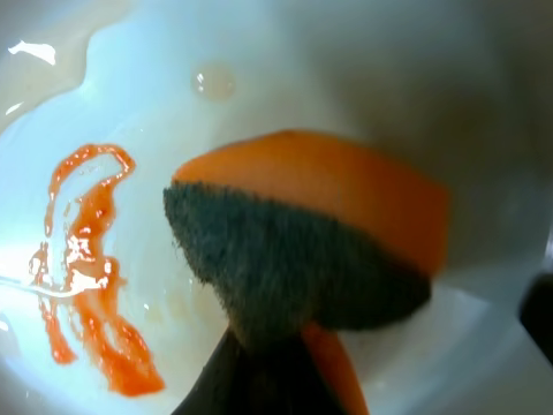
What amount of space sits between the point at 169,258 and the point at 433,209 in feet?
0.232

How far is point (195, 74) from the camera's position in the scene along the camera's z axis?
8.5 cm

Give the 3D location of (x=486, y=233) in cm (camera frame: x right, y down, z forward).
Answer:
(5.7, 0.7, 10.3)

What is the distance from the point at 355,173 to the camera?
9.2 cm

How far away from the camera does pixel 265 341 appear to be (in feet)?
0.247

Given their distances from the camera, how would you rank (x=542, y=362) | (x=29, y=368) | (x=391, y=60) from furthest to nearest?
(x=542, y=362) > (x=29, y=368) > (x=391, y=60)

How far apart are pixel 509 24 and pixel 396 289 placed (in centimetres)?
7.0

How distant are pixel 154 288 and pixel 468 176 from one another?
0.087 m

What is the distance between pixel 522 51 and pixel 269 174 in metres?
0.063

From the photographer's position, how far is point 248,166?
0.288 ft

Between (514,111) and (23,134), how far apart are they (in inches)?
4.61

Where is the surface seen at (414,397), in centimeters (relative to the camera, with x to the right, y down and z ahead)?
(4.6, 6.3, 12.5)

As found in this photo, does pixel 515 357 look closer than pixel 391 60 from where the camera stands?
No

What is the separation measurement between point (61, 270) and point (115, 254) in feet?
0.050

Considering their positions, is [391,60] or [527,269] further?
[527,269]

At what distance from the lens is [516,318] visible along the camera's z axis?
0.117m

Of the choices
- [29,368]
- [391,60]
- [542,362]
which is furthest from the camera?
[542,362]

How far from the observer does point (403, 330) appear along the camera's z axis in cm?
11.3

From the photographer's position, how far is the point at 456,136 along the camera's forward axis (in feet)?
0.304

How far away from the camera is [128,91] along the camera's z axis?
0.279ft

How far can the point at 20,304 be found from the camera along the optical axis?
0.098 meters

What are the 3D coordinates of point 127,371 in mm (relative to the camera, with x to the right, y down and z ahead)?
(-43, 48, 107)

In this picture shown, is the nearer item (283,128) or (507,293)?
(283,128)
